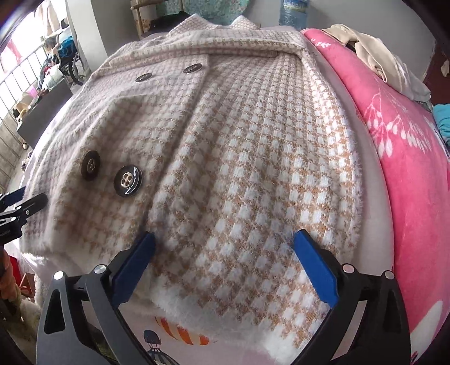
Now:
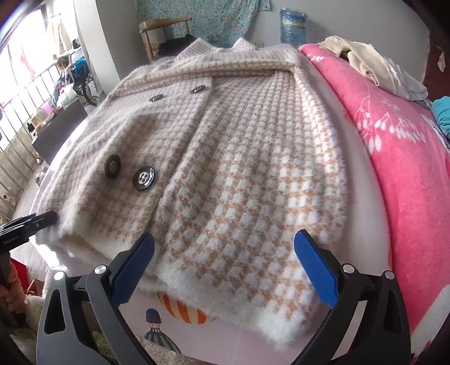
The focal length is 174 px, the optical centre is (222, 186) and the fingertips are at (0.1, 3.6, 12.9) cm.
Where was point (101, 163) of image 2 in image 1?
[76, 162]
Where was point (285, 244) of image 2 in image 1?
[295, 264]
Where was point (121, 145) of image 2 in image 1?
[101, 138]
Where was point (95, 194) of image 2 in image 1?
[72, 202]
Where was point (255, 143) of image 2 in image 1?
[262, 139]
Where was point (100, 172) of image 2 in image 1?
[76, 174]
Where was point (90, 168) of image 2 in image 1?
[66, 167]
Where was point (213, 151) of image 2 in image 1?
[212, 147]
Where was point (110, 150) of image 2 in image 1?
[87, 145]
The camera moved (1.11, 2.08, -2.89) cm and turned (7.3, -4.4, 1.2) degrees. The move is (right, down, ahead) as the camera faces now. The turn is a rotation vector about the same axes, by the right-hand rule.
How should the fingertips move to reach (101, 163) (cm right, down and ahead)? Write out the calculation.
In image 1: (76, 162)
Lens distortion: large, but it mostly cancels out here
Corrected for the turn = (76, 162) rotated by (-7.3, 4.4, -1.2) degrees = (98, 188)
Parallax in y = 188 - 163 = 25 px
Pixels from centre = 188 - 186 = 2 px
Depth = (focal length * move down - pixels from centre * move ahead) / parallax = (174 * 2.08 - 2 * (-2.89)) / 25 = (361.92 - (-5.78)) / 25 = 367.7 / 25 = 14.7 cm
Right of the camera ~ -12.7 cm
Down from the camera ~ -2.4 cm
Offset = (right, down, depth) - fingertips = (-12.7, -2.4, 14.7) - (0.1, 3.6, 12.9) = (-12.8, -6.0, 1.8) cm
Would closing now pinch that exact spot? no
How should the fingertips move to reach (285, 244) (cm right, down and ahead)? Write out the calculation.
In image 1: (295, 264)
Lens distortion: too large to triangulate
Depth ~ 11.2 cm
Right of the camera ~ 4.4 cm
Down from the camera ~ 4.1 cm
Offset = (right, down, depth) - fingertips = (4.4, 4.1, 11.2) - (0.1, 3.6, 12.9) = (4.3, 0.5, -1.7) cm
Would closing now pinch that exact spot? maybe
